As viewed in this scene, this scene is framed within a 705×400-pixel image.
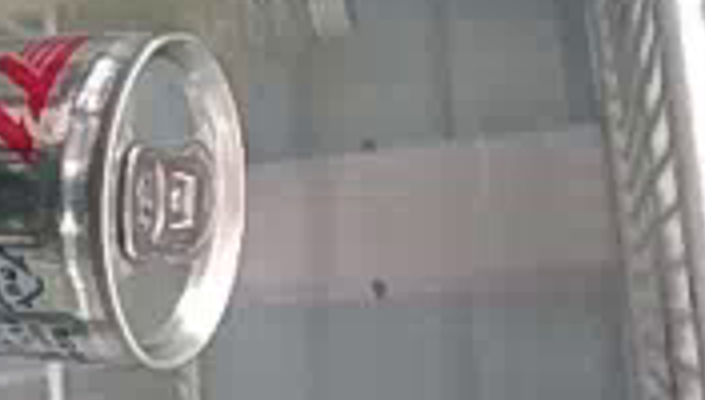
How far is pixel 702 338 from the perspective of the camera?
7.52 inches

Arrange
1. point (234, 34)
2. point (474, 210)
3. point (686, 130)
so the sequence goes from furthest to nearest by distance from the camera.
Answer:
point (474, 210) > point (234, 34) > point (686, 130)

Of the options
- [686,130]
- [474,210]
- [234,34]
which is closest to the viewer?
[686,130]

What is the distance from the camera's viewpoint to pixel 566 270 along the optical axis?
0.534m

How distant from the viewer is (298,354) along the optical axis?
22.81 inches

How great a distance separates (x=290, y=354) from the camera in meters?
0.580

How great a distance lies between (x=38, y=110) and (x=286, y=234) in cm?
46.4

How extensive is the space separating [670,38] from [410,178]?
364 millimetres

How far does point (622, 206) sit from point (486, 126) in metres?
0.097

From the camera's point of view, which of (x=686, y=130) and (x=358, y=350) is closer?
(x=686, y=130)

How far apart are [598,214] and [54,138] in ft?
1.494

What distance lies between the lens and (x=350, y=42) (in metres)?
0.588

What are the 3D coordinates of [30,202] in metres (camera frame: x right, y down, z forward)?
(-0.043, 0.000, 0.111)

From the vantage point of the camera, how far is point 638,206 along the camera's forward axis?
1.606 feet

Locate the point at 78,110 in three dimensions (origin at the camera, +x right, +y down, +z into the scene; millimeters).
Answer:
(-37, -12, 114)

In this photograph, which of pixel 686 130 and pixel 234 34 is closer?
pixel 686 130

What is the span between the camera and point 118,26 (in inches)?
17.79

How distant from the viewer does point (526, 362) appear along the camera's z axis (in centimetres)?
54.7

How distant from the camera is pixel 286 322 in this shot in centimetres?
58.2

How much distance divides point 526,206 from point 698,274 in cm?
35.2

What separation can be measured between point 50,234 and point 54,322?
0.56 inches

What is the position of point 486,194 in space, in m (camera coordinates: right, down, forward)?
(0.080, -0.004, 0.548)
